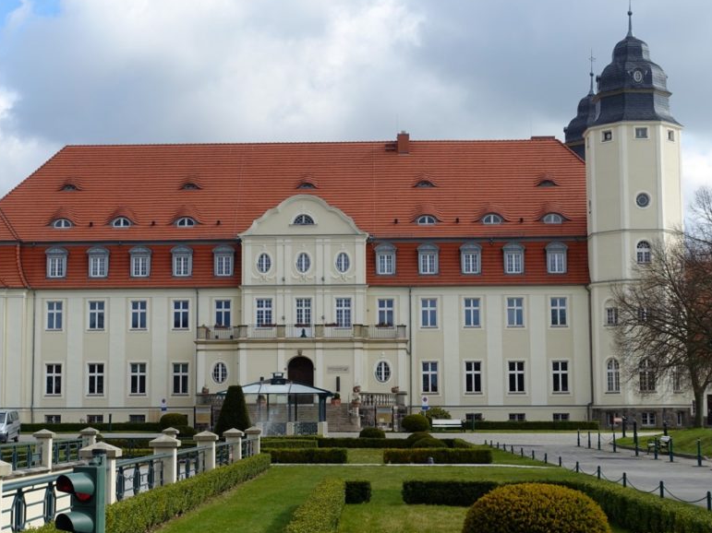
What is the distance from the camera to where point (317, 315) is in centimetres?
6021

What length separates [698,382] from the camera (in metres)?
49.7

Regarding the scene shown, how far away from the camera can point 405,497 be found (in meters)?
24.6

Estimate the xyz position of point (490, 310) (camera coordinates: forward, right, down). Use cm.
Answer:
(6118, 691, 225)

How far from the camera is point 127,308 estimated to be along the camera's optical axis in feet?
201

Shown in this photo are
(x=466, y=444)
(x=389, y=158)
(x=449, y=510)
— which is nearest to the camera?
(x=449, y=510)

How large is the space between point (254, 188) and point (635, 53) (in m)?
20.9

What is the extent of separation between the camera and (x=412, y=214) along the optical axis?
205 ft

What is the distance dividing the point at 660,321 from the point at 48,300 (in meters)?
31.3

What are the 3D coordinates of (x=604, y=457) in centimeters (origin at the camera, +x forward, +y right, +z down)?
(3885, 806, 622)

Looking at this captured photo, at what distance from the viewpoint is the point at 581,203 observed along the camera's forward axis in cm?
6273

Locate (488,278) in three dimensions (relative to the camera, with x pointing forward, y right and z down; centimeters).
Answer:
(6092, 678, 64)

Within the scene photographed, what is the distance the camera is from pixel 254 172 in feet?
213

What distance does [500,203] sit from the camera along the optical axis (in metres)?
62.9

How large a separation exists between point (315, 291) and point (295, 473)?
2794cm

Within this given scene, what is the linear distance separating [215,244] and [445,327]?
12.6 metres

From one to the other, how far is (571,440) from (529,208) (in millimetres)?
16537

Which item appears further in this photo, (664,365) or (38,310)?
(38,310)

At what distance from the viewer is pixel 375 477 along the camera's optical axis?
30921mm

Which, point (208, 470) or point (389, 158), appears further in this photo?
point (389, 158)

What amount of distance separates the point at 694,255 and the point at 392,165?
2165 cm

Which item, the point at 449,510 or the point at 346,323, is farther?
the point at 346,323

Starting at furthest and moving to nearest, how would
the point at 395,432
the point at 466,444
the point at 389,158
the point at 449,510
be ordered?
the point at 389,158 > the point at 395,432 > the point at 466,444 > the point at 449,510
